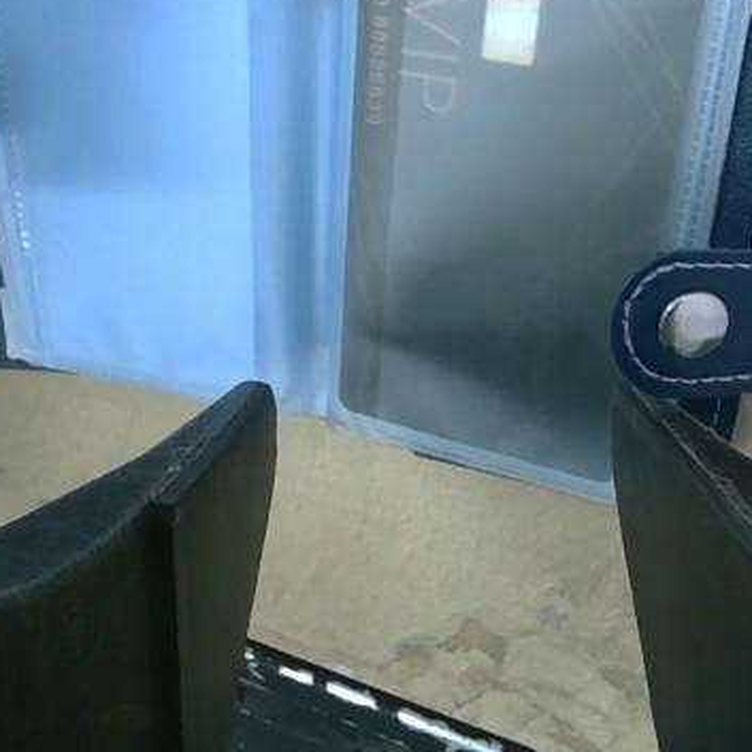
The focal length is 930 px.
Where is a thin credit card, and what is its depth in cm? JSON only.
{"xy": [525, 73], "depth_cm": 14.3}
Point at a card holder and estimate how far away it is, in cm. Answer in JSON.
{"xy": [337, 111], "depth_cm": 15.6}
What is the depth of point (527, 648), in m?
0.198
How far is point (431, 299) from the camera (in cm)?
16.3
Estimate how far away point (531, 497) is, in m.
0.183
